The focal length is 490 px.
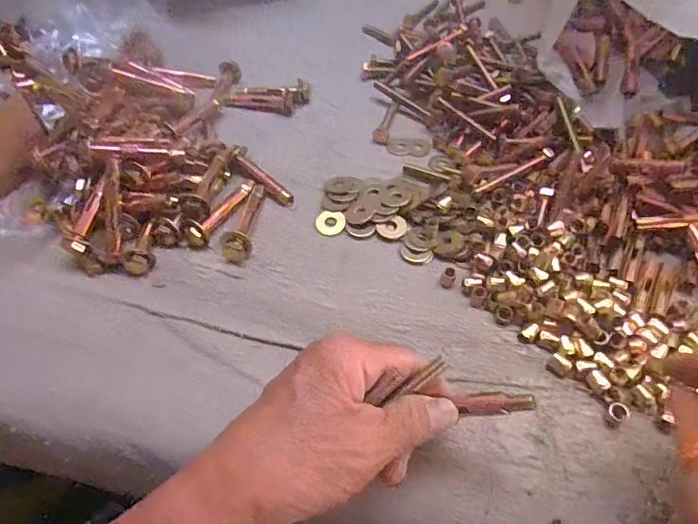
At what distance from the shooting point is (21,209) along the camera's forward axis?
0.32 m

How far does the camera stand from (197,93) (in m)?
0.41

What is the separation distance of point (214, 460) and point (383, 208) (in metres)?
0.20

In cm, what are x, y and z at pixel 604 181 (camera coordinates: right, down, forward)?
(17.0, -5.3, 32.2)

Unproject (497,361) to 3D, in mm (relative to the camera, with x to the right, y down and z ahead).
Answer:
(83, 56, 273)

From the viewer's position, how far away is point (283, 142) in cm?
38.8

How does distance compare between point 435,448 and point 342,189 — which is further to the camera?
point 342,189

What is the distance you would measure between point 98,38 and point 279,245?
26.0 cm

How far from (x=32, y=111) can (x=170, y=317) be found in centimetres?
18.9

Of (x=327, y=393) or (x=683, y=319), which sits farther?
(x=683, y=319)

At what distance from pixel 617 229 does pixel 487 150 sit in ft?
0.35

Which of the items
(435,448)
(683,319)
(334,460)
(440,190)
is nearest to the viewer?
(334,460)

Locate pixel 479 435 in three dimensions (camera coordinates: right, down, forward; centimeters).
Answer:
(6.8, 9.0, 25.3)

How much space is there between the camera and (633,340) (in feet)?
0.91

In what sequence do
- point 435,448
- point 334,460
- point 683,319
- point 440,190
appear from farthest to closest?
point 440,190 → point 683,319 → point 435,448 → point 334,460

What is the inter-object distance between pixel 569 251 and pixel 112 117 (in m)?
0.32

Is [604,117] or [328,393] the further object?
[604,117]

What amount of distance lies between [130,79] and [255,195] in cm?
14.8

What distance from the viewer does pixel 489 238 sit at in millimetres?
317

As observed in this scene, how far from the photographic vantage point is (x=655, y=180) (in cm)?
32.6

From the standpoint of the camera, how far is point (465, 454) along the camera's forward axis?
246 millimetres

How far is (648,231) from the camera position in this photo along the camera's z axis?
0.32 meters

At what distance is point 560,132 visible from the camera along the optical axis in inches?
13.78
